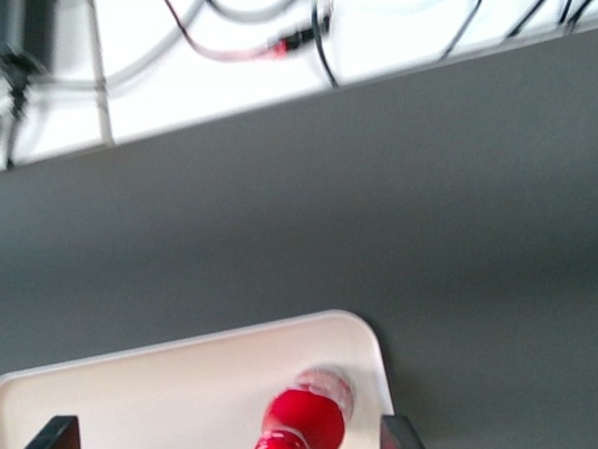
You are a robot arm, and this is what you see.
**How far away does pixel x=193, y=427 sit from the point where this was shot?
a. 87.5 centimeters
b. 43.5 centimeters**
b

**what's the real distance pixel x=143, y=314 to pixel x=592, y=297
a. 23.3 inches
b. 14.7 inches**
b

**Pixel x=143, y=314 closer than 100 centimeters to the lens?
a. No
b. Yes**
b

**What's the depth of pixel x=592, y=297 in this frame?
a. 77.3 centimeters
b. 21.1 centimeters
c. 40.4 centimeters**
c

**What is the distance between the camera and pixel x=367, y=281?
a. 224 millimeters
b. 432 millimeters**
b

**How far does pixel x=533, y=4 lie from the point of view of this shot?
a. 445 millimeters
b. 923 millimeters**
a

